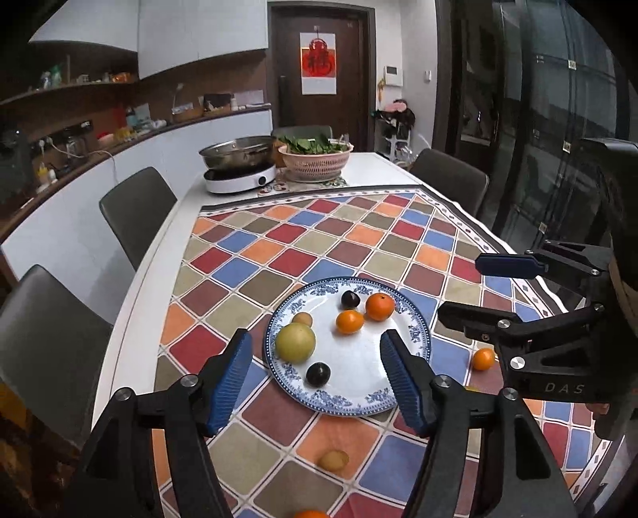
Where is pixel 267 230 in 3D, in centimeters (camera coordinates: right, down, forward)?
(-10.9, -9.0, 53.9)

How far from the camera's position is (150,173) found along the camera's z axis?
74.1 centimetres

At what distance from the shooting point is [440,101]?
4.489 ft

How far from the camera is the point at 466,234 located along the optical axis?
0.521 m

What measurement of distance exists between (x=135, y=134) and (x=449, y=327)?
2.143 m

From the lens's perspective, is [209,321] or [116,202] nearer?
[209,321]

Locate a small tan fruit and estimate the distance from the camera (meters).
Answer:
(334,460), 0.181 meters

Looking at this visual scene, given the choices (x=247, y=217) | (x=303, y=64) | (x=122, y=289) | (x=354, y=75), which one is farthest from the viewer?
(x=354, y=75)

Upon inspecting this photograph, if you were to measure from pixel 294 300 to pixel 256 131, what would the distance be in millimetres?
1721

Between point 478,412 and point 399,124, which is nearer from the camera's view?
point 478,412

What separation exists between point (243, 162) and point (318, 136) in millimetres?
325

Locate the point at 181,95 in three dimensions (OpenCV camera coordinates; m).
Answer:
(-1.124, -1.470, 1.419)

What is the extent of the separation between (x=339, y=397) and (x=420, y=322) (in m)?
0.154

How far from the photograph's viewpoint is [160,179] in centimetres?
78.8

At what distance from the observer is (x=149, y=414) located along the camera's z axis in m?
0.062

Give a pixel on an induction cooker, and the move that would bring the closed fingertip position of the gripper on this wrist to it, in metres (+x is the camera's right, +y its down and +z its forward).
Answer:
[239,167], offset (-0.235, -0.352, 0.551)

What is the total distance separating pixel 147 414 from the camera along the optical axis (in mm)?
61

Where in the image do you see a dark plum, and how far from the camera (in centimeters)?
(350, 299), 34.6 centimeters

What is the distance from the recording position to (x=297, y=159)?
2.258ft

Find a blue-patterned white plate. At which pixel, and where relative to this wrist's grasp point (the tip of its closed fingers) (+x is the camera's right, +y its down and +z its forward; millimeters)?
[359, 383], offset (51, 97, 134)

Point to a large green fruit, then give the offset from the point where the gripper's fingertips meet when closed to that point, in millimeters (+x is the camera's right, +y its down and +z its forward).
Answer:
(295, 343), offset (-23, 47, 139)

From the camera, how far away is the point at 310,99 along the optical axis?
1.890 metres
